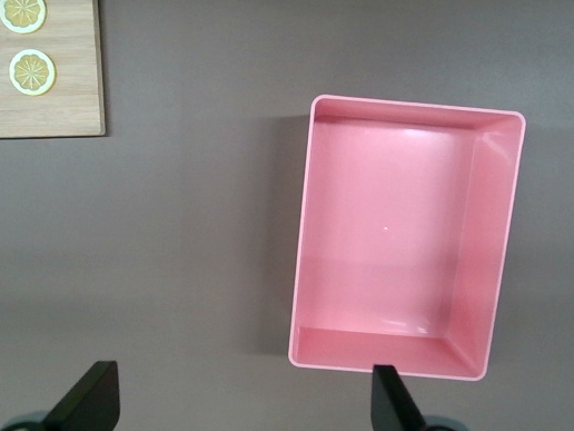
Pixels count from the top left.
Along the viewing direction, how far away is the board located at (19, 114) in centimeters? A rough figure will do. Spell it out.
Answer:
Fifty-six centimetres
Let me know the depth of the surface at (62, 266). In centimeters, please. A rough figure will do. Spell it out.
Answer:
Sixty centimetres
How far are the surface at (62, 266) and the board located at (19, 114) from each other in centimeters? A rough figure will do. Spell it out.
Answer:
Twenty-two centimetres
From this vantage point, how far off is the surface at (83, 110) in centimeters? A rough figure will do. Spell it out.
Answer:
Fifty-six centimetres
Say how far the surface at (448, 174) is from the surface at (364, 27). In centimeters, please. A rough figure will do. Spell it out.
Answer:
Twenty-three centimetres
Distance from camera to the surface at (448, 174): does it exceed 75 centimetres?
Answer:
No
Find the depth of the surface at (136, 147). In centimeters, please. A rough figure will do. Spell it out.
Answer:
Fifty-eight centimetres
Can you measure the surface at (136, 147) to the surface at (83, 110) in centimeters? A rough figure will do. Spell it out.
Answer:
Eight centimetres
